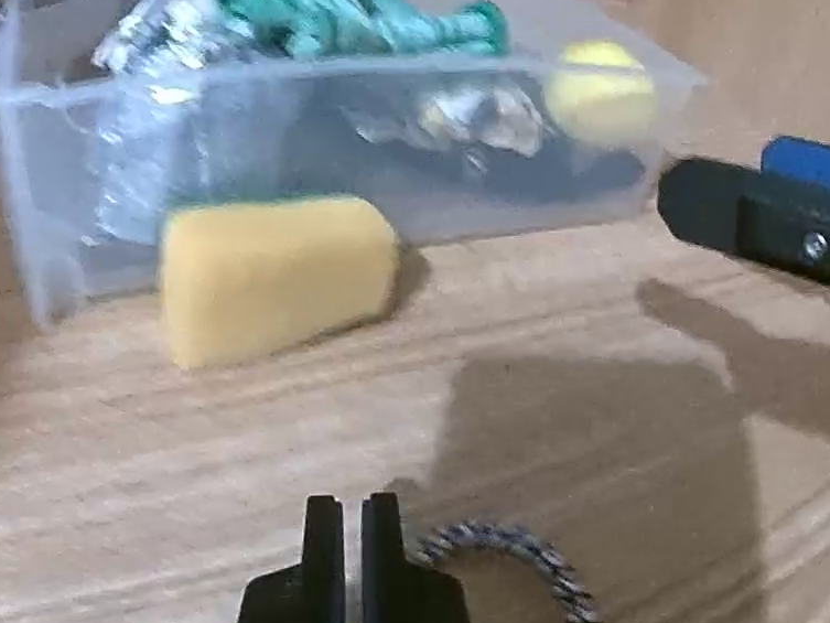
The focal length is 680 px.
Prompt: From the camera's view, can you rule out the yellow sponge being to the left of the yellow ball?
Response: No

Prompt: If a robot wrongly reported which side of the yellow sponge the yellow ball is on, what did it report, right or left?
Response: Left

